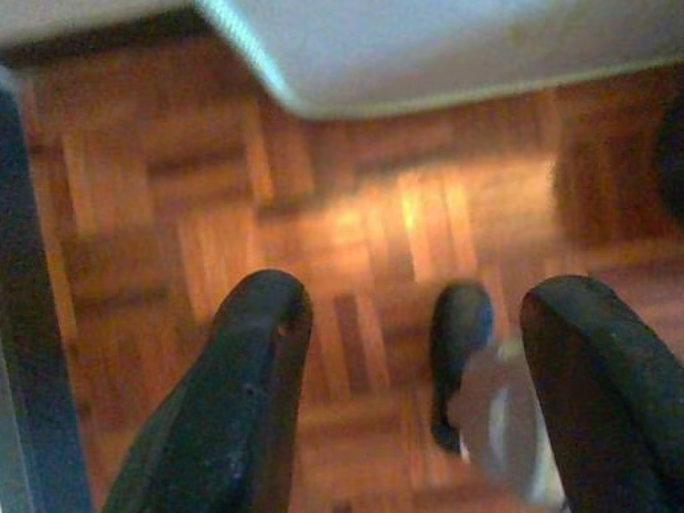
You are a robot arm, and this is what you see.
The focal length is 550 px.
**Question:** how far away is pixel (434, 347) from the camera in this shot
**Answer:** 61.8 centimeters or so.

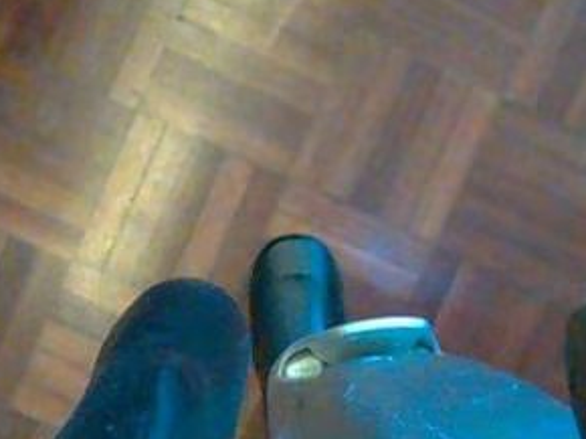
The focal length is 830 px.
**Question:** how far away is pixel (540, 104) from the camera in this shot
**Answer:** 64.8 centimeters or so.

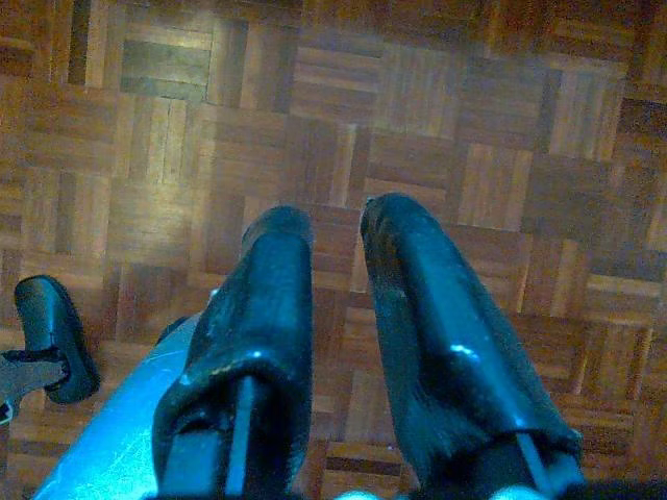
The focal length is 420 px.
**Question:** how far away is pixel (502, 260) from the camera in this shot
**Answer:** 71.2 centimeters or so.

